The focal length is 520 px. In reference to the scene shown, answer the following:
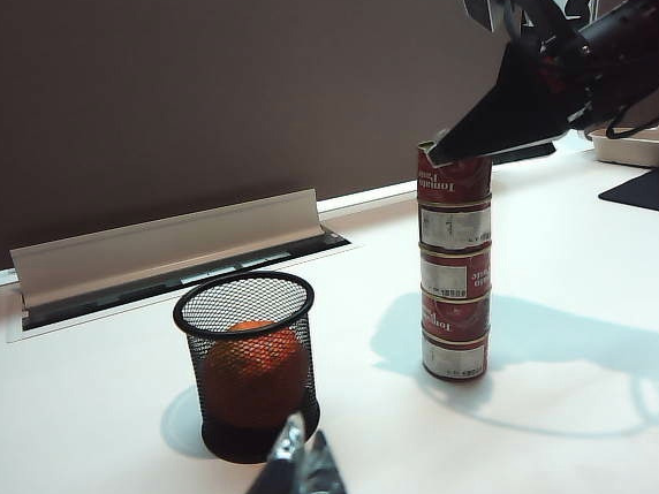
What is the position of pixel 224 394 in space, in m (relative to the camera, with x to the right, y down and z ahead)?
(-0.066, 0.093, 0.335)

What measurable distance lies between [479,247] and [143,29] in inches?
18.29

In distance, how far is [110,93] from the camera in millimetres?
610

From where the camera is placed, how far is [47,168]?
1.999 feet

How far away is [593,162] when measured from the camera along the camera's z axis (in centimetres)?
97.8

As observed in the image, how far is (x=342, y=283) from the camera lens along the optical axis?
574mm

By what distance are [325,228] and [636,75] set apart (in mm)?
479

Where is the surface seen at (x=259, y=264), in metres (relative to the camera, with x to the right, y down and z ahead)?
(-0.085, 0.021, 0.643)

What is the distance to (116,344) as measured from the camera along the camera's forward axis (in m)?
0.492

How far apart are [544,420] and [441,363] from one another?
3.19 inches

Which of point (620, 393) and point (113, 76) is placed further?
point (113, 76)

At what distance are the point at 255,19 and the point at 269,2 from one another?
2.7 centimetres

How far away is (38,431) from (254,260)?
310 millimetres

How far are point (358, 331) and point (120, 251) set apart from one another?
0.328m

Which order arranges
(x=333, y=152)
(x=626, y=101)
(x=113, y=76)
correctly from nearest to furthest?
(x=626, y=101), (x=113, y=76), (x=333, y=152)

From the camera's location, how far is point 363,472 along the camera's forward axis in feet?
1.073

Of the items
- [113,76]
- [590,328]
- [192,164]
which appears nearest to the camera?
[590,328]

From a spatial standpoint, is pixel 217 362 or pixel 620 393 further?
pixel 620 393

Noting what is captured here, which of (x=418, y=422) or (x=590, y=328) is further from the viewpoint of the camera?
(x=590, y=328)

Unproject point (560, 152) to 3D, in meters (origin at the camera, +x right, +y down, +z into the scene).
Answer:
(0.483, -0.198, 1.075)

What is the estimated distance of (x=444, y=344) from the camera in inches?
15.49

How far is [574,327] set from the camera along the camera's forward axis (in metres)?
0.461

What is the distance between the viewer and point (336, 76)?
2.400ft
